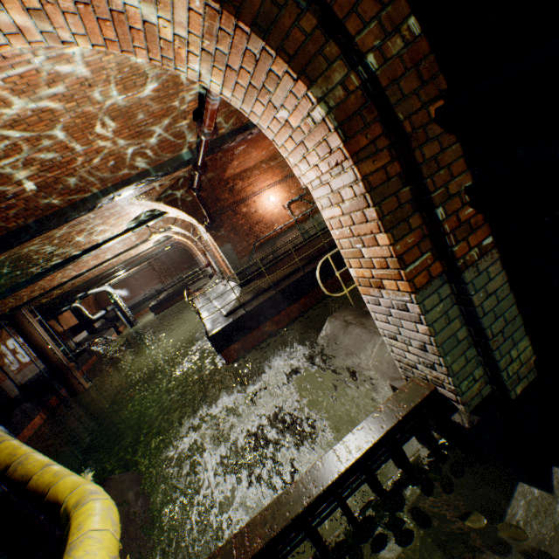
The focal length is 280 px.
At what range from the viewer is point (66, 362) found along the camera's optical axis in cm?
1611

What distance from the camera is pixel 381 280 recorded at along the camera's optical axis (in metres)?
2.16

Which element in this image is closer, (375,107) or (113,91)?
(375,107)

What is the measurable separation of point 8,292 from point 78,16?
11045 millimetres

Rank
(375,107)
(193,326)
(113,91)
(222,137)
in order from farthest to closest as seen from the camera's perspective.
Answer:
(193,326) → (222,137) → (113,91) → (375,107)

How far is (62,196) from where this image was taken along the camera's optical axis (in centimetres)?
514

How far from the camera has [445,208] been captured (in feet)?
5.76

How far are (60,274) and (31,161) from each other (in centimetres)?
1110

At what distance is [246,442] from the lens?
4.39m

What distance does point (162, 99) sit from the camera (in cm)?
439

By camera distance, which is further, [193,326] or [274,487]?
[193,326]

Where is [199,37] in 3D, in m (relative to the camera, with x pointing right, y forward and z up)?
(-0.46, 1.61, 1.40)

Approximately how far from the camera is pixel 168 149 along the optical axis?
18.6 ft

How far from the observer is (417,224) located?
1891 millimetres

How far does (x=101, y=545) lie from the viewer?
86.2 inches

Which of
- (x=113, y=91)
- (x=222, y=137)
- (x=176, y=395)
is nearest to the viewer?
(x=113, y=91)

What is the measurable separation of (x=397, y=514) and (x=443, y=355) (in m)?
1.39

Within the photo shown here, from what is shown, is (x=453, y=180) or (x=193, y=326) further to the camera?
(x=193, y=326)

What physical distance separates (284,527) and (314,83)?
9.31 feet

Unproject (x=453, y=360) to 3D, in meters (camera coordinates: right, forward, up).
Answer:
(1.29, 2.07, -0.60)

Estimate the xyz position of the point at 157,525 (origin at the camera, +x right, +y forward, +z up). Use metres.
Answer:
(-1.41, 3.23, -2.84)

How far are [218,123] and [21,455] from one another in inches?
250

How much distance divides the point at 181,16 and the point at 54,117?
3166 millimetres
